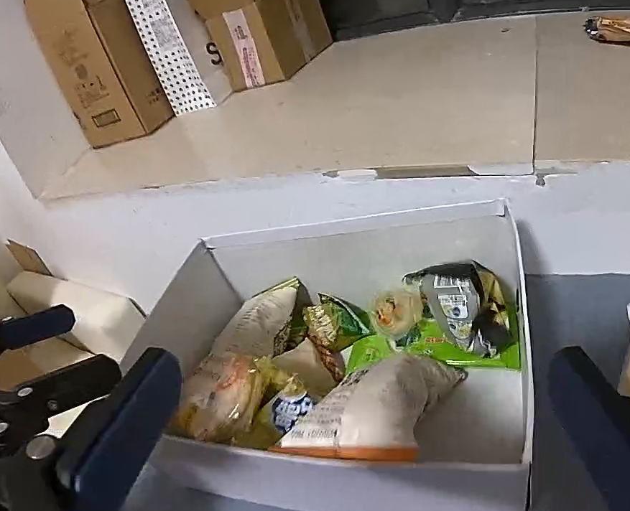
What's the depth of pixel x=238, y=356 in this frame?
[1] 188 millimetres
[2] 556 millimetres
[3] 323 millimetres
3
Less than 200 millimetres from the camera: is that where pixel x=618, y=58 is?
[1] No
[2] Yes
1
Tell me how far into the scene pixel x=613, y=198 sits, measured from the camera.
[1] 293 millimetres
[2] 1068 millimetres
[3] 560 millimetres
[4] 2037 millimetres
1
Where along the depth axis is pixel x=279, y=221, counting from the camera?
[1] 330 millimetres
[2] 484 millimetres
[3] 225 millimetres
2
What's the front-to-back distance from pixel x=217, y=24 to pixel x=7, y=240, relative to the camera?
[1] 788 millimetres
[2] 422 millimetres
2
Based on this photo, what's the distance between pixel x=279, y=221 and pixel x=217, y=24?
[1] 651 millimetres
[2] 1362 millimetres
[3] 941 millimetres
[4] 450 millimetres
4
What distance is pixel x=276, y=102 from the camera at?
[1] 914 millimetres
[2] 648 millimetres
2
How much is the distance from pixel x=276, y=102 to pixel x=238, y=356?
[1] 448 millimetres
[2] 689 millimetres
1
